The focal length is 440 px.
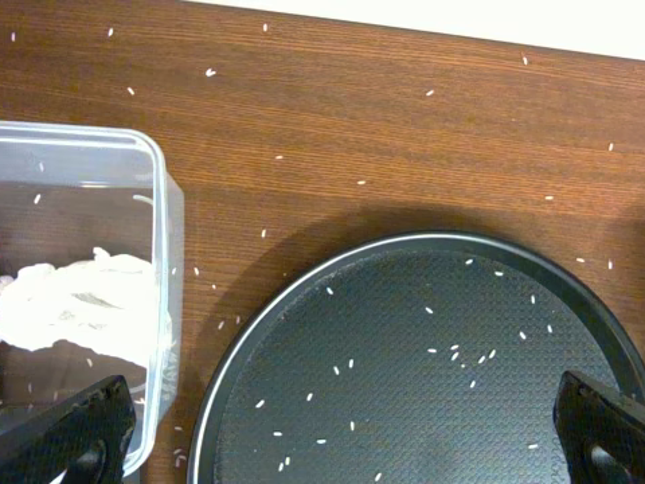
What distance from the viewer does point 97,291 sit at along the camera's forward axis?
0.32m

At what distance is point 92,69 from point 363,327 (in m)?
0.29

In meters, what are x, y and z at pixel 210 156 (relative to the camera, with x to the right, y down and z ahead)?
(-0.087, -0.067, 0.347)

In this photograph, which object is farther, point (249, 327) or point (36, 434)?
point (249, 327)

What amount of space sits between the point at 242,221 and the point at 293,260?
0.05 metres

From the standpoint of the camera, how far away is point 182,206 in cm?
33.6

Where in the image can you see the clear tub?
(38, 148)

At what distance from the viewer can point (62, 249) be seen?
330 millimetres

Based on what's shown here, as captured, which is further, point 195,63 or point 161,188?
point 195,63

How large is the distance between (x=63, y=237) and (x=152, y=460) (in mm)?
176

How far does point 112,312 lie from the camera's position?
12.35 inches

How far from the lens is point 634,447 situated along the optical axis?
0.07 m

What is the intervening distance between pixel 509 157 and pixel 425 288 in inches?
5.31

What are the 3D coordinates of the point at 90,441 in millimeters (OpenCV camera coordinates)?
(-43, 37, 83)

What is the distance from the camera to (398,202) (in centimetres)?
35.2

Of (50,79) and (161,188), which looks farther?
(50,79)

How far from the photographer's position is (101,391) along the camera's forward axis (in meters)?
0.09

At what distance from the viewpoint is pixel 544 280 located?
339mm
